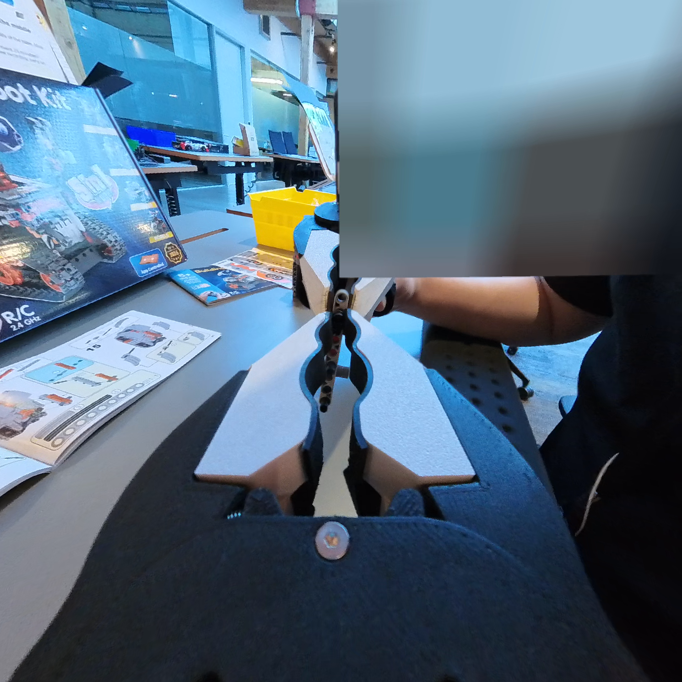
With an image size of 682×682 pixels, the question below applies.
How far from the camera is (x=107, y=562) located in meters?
0.051

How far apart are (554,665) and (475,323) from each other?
350 millimetres

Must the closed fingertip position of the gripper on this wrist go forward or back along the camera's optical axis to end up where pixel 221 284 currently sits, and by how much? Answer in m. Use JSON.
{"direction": "forward", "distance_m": 0.293}

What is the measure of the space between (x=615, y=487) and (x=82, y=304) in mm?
492

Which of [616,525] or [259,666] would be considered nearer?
[259,666]

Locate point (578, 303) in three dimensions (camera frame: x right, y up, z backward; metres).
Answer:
(0.264, 0.042, -0.319)

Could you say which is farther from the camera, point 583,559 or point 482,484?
point 583,559

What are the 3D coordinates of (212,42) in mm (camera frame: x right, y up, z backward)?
(-2127, 4941, -4741)

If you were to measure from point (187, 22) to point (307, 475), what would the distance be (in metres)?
6.845

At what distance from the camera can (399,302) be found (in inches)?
13.10

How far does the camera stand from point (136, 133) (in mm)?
2265

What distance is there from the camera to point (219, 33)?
4.834 metres

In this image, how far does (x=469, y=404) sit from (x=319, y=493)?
0.153 metres

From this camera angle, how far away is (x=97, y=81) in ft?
4.297

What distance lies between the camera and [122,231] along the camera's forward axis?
365 millimetres

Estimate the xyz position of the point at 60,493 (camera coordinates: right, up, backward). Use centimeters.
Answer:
(-17.5, -9.5, -17.9)

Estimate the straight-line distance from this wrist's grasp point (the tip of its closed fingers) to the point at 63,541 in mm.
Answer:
199

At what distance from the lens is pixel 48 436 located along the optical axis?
20.0 cm

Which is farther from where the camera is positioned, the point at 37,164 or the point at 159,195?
the point at 159,195

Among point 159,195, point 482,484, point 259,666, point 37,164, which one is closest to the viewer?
point 259,666

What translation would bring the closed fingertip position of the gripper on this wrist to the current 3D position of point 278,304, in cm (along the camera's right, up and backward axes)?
(-9.1, 3.9, -26.8)

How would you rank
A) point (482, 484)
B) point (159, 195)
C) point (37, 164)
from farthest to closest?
point (159, 195), point (37, 164), point (482, 484)

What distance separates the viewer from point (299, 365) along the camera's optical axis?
0.319ft

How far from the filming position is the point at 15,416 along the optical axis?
8.30 inches

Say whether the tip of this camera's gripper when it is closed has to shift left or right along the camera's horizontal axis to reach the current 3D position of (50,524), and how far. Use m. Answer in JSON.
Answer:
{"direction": "left", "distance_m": 0.167}

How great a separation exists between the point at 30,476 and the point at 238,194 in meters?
3.523

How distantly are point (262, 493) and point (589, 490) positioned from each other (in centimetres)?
23.2
